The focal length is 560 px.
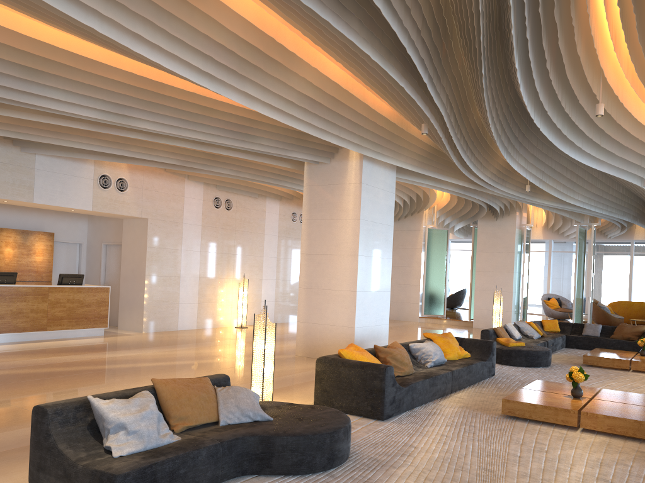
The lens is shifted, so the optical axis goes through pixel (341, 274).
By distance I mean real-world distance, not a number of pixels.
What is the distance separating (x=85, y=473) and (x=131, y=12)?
3847 millimetres

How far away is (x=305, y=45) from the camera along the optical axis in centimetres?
629

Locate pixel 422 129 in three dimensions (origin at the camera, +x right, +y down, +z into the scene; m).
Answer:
(1.10, -1.98, 7.63)

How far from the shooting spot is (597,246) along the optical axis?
77.0 ft

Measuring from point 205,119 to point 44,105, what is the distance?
212cm

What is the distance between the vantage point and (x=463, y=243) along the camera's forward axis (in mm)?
26636

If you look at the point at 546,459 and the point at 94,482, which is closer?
the point at 94,482

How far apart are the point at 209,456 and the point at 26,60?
17.4 ft

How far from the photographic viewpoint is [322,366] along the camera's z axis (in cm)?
619

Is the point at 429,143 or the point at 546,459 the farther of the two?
the point at 429,143

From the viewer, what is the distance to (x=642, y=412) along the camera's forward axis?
229 inches

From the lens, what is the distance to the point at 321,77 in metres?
6.96

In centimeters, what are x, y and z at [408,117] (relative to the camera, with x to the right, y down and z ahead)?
(96, -226, 808)

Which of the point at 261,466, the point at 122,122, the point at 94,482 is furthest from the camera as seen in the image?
the point at 122,122

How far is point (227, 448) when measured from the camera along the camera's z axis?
3896mm

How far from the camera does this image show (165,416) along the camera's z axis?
4145 mm

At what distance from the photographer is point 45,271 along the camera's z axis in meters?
13.0

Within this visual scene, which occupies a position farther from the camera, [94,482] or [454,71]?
[454,71]

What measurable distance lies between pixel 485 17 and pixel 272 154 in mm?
5364

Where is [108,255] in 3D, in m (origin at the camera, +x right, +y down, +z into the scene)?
(-5.82, -0.45, 13.90)

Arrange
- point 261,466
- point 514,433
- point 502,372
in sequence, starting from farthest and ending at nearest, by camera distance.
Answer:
point 502,372 > point 514,433 > point 261,466

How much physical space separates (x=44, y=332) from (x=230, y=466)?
8.48m

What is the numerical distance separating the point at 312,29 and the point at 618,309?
18.2 metres
